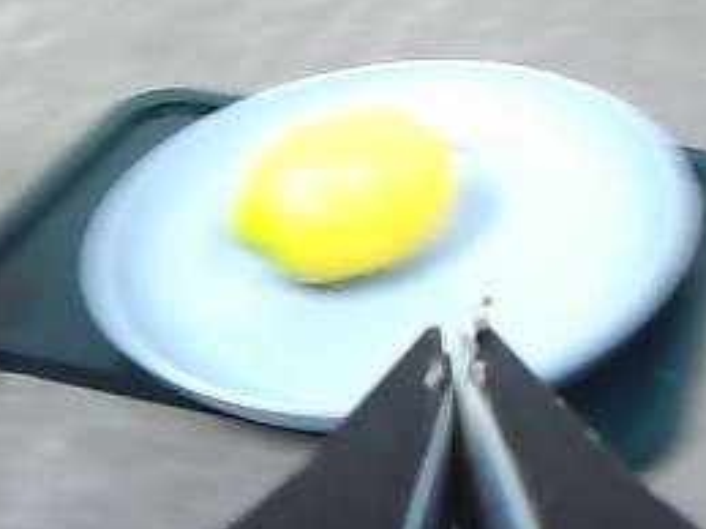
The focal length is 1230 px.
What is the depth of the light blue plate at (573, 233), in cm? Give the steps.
Real span ~ 19.8 cm
Edge pixels: (84, 297), (692, 179)
Span in the image = sqrt((692 - 84)**2 + (297 - 179)**2) = 619 px
Distance = focal length * real span / span in the image = 1230 * 19.8 / 619 = 39.3 cm
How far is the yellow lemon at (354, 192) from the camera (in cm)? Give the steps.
Real span ~ 7.3 cm
Edge pixels: (234, 223), (456, 167)
Span in the image = sqrt((456 - 234)**2 + (223 - 167)**2) = 229 px
Distance = focal length * real span / span in the image = 1230 * 7.3 / 229 = 39.2 cm
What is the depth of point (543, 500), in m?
0.09
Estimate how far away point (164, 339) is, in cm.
38.1
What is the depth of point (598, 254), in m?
0.41
